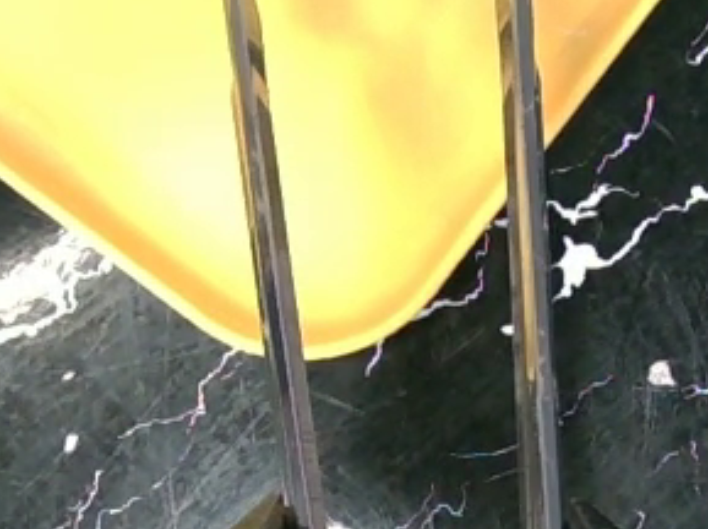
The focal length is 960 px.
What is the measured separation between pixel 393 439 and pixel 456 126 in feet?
0.227

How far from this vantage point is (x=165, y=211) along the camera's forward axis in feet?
0.698

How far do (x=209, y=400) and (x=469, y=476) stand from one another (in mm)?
60

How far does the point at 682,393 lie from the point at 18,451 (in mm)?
150

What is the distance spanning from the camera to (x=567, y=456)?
208 millimetres

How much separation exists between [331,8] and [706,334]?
106mm

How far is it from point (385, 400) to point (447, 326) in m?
0.021

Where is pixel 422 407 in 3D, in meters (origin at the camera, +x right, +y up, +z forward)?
(0.015, -0.032, 0.211)

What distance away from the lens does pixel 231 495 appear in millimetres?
215

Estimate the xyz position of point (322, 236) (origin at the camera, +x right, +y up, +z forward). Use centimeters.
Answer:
(-0.6, 0.6, 20.9)

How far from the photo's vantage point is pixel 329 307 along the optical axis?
20.8 cm

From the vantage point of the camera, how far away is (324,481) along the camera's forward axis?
214mm

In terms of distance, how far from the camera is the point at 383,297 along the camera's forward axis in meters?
0.205

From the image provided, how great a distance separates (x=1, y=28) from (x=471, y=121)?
101mm

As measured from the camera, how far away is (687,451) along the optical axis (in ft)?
0.675

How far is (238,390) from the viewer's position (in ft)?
0.706

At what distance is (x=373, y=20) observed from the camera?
20.9 centimetres

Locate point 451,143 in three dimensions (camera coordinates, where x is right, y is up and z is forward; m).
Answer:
(0.021, 0.025, 0.207)
